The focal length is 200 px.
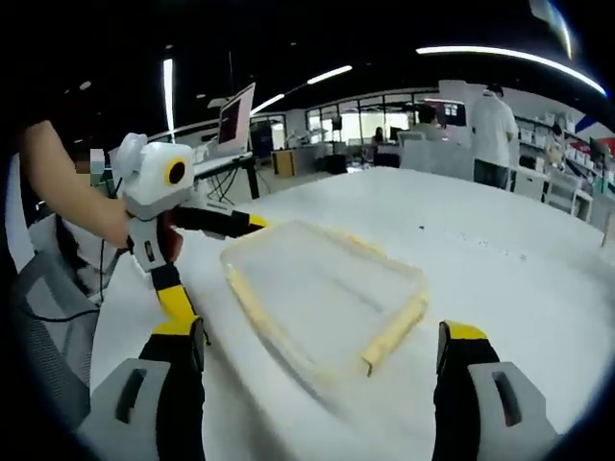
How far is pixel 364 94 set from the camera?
4415mm

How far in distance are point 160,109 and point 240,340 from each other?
5516 mm

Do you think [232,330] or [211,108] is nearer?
[232,330]

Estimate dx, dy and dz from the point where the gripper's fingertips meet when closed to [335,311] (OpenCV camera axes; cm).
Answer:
(1.0, 2.5, 7.2)

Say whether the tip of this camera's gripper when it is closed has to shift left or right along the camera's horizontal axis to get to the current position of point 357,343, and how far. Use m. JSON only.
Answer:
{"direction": "right", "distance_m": 0.027}

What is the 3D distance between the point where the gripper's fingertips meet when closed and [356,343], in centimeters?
6.0

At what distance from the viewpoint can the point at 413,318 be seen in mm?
98

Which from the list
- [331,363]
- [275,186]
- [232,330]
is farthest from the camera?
[275,186]

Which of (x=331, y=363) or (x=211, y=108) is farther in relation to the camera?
(x=211, y=108)

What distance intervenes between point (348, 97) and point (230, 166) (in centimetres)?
546.8

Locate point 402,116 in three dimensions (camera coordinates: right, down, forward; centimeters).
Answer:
(222.5, -301.0, 427.2)

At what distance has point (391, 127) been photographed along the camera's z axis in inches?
171.75

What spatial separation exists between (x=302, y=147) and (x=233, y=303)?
15.986 ft

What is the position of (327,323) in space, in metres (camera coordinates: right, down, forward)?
(0.012, 0.088, 0.187)

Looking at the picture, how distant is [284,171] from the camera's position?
4.774m

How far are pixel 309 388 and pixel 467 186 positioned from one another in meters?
0.794

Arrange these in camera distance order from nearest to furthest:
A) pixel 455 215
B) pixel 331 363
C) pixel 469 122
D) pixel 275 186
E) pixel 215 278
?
pixel 331 363 → pixel 215 278 → pixel 455 215 → pixel 469 122 → pixel 275 186

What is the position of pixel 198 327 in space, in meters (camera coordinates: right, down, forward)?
(-0.063, 0.051, 0.089)

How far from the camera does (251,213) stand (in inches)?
20.32

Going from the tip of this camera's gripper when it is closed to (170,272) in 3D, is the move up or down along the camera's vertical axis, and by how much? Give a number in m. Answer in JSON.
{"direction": "up", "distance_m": 0.026}

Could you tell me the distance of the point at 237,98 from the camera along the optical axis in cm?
58.4

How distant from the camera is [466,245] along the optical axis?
0.887 feet

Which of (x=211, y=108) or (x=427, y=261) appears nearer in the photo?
(x=427, y=261)

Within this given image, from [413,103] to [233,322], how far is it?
18.999 feet

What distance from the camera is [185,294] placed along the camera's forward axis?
12.1 cm

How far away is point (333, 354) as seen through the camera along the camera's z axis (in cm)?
15.3

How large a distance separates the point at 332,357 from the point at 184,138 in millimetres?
6086
